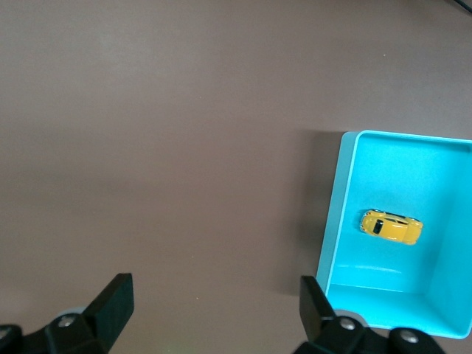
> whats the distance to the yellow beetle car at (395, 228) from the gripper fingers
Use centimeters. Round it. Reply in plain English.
Straight-line range from the fingertips to the yellow beetle car at (395, 228): 43cm.
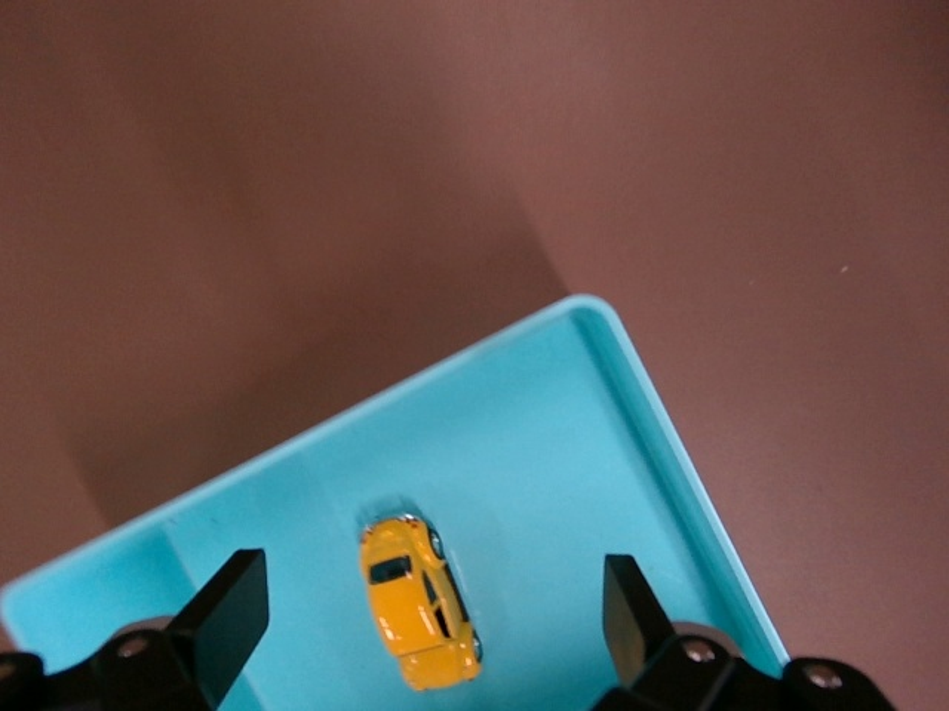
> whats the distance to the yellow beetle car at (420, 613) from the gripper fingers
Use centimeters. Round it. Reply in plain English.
Straight-line range from the fingertips to the yellow beetle car at (420, 613): 17cm.
